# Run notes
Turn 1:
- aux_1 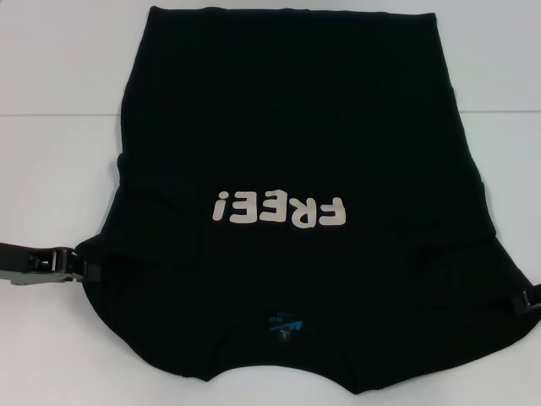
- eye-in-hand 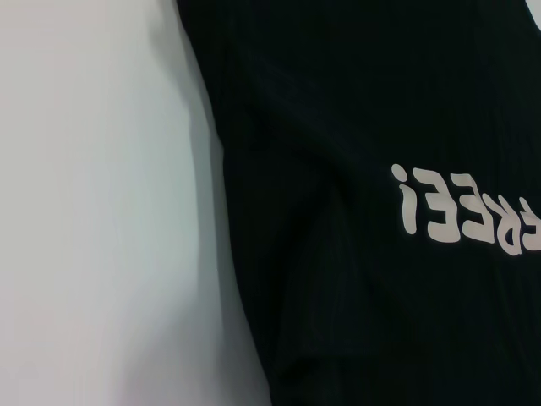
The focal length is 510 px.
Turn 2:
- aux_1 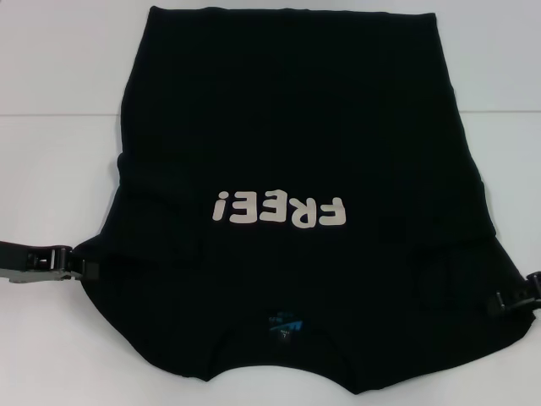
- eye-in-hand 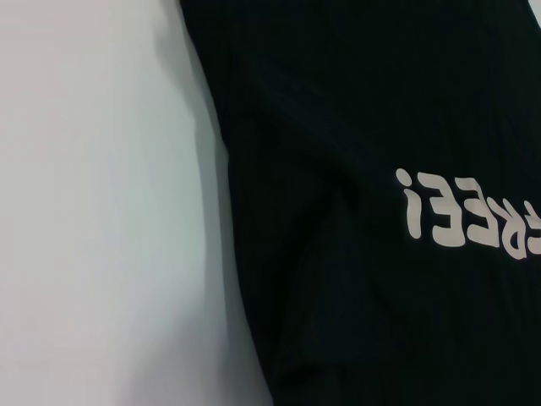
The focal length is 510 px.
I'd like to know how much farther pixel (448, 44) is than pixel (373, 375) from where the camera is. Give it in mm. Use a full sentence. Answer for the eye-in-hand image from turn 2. The extra depth of pixel (448, 44) over pixel (373, 375) is 204 mm.
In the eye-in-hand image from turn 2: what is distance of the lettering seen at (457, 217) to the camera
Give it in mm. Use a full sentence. The camera sees the lettering seen at (457, 217) at a depth of 348 mm.
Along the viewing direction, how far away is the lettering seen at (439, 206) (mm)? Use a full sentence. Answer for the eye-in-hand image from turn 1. The lettering seen at (439, 206) lies at roughly 341 mm from the camera.
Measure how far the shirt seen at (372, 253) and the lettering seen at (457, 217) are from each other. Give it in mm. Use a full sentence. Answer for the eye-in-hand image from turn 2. The lettering seen at (457, 217) lies at a distance from the shirt seen at (372, 253) of about 99 mm.
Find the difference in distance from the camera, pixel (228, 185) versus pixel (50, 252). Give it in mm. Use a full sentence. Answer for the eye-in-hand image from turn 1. Pixel (228, 185) is farther from the camera than pixel (50, 252) by 59 mm.
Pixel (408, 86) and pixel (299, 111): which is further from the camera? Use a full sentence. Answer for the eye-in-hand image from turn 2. From the camera's viewpoint, the farther of pixel (408, 86) and pixel (299, 111) is pixel (408, 86).
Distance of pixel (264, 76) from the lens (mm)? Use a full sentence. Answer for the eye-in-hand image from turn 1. Pixel (264, 76) is at a depth of 257 mm.
